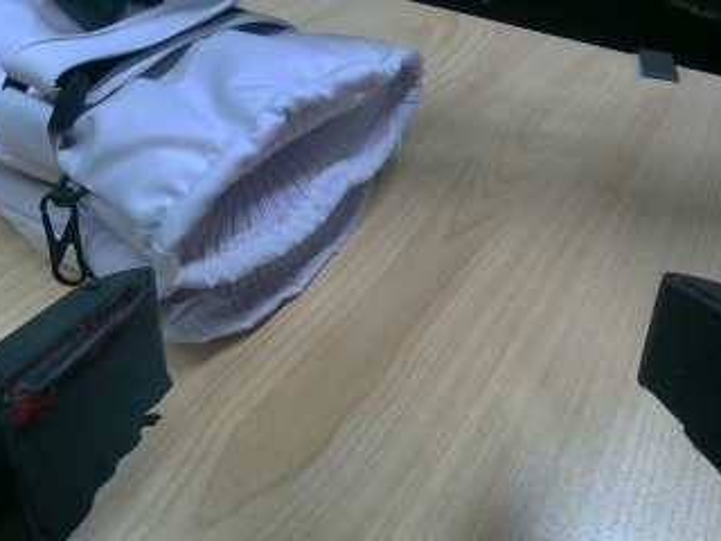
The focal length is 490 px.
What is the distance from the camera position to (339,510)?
11.5 cm

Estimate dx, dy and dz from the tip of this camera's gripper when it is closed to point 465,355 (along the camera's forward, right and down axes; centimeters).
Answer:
(3.6, 2.3, 1.8)

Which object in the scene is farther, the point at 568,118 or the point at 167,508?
the point at 568,118

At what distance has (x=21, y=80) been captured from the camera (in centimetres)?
14.0

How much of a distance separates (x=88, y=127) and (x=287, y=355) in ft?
0.284

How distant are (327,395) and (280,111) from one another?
8.1 cm

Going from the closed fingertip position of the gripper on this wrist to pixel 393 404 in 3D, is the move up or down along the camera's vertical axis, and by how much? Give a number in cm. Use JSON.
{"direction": "down", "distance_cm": 3.0}

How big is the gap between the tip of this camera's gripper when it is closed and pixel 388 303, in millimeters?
50

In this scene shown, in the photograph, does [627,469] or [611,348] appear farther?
[611,348]

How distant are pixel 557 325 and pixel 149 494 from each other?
128 millimetres

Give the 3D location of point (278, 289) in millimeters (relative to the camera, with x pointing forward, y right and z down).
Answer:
(160, -27, 6)

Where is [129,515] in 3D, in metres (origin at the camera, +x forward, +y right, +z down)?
(0.112, -0.054, 0.057)

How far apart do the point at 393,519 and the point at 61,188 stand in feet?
0.437

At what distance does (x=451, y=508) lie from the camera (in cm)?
11.7

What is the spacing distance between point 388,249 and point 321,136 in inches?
1.86

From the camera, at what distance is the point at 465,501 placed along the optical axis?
118 millimetres

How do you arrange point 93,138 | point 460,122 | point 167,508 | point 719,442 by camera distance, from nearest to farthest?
point 719,442
point 167,508
point 93,138
point 460,122

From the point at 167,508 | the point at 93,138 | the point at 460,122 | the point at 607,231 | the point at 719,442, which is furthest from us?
the point at 460,122

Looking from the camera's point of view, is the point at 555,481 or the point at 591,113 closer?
the point at 555,481

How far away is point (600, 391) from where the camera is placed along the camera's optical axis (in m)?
0.142

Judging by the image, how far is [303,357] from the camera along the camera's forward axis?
14.6cm

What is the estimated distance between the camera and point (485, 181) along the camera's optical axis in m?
0.218

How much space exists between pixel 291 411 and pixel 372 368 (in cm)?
2.7

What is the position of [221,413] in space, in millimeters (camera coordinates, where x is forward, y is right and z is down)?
(132, -38, 39)

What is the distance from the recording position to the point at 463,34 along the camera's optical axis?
0.346 metres

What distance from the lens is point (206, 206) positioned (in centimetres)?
12.7

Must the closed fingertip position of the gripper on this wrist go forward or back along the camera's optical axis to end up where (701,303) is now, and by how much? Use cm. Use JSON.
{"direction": "back", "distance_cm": 3.7}
